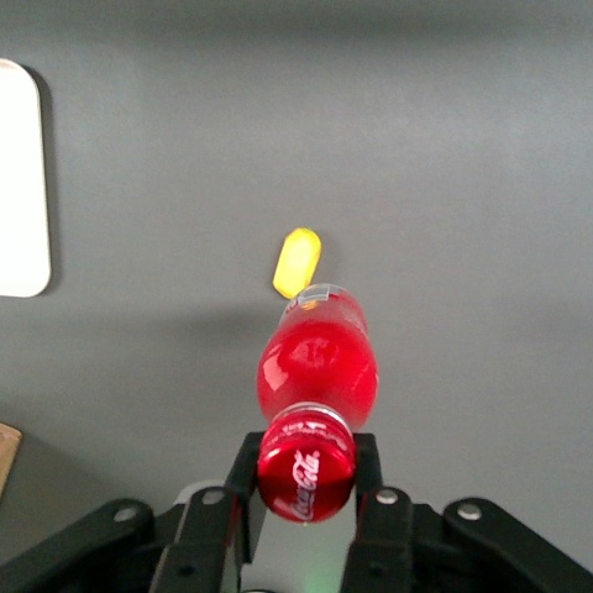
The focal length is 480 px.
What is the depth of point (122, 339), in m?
0.60
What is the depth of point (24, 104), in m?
0.53
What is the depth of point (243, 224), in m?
0.57
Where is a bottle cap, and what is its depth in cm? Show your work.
Position in the image: (308, 447)
Edge pixels: (298, 522), (315, 404)
Apparent size = √((315 - 298)² + (522 - 404)²) = 119 px
True size ≈ 3.1 cm
Distance = focal length × true size / apparent size = 480 × 3.1 / 119 = 12.5 cm
